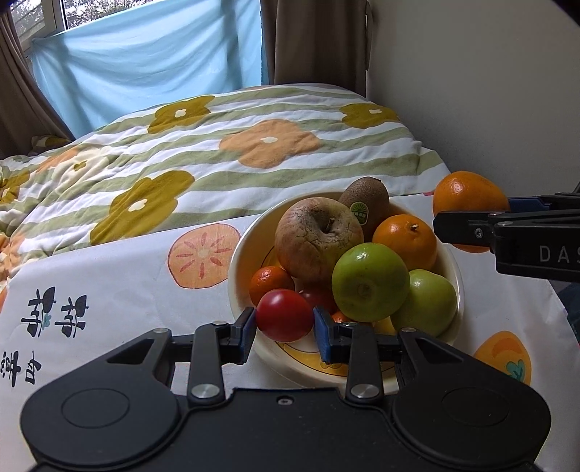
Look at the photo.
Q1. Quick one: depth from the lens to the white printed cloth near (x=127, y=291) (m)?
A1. About 0.241m.

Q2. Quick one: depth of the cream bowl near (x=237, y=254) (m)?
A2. About 0.221m.

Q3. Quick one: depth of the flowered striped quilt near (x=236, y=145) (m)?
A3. About 0.727m.

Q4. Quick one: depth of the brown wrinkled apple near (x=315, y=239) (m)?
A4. About 0.190m.

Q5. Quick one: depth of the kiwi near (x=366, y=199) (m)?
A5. About 0.233m.

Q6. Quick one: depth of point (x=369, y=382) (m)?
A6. About 0.065m.

